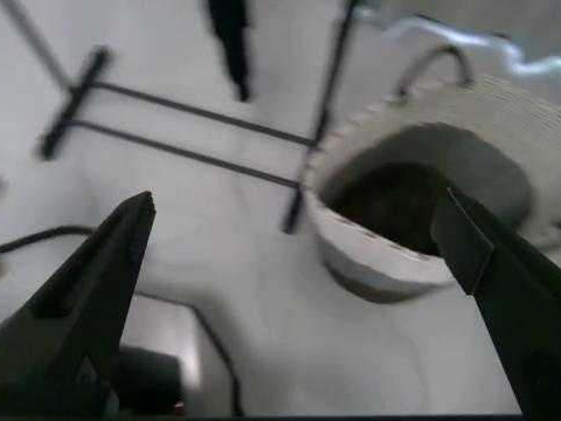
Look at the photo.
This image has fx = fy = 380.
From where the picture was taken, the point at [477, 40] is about 1.320 m away.
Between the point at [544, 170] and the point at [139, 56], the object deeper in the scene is the point at [139, 56].
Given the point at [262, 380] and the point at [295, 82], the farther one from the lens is the point at [295, 82].
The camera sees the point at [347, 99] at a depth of 1.195 m.
